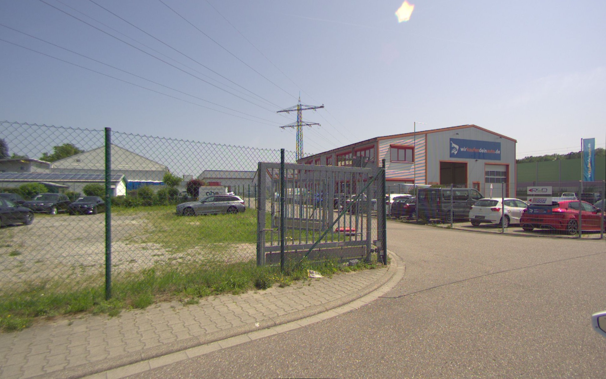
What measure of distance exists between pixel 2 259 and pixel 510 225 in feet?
61.6

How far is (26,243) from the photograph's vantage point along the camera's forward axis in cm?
1026

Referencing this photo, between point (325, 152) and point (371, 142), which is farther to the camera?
point (325, 152)

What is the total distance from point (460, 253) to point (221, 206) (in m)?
16.8

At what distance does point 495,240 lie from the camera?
9.94m

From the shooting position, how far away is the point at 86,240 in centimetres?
1107

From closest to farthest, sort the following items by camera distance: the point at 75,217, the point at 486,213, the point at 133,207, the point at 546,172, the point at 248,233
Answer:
the point at 248,233, the point at 486,213, the point at 75,217, the point at 133,207, the point at 546,172

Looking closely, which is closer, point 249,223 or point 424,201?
point 249,223

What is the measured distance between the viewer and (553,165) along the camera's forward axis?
183 ft

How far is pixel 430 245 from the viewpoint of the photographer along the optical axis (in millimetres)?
8912

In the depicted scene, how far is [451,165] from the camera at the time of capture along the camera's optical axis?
4647cm

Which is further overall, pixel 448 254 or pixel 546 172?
pixel 546 172

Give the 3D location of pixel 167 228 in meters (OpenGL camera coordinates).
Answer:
(-6.11, -1.56, -13.81)

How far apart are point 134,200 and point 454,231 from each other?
2847 centimetres

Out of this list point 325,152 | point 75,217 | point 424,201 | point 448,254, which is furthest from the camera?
point 325,152

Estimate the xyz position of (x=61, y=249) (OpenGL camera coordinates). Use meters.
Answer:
(-7.16, -1.64, -9.13)

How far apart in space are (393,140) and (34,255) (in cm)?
2890

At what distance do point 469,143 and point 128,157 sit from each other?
61.8 m

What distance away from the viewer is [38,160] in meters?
73.5

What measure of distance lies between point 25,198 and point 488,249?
3293cm

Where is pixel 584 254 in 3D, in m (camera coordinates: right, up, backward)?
(6.85, -1.46, -7.62)

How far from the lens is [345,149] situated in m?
36.0

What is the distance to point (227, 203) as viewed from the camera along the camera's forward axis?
21.6 meters
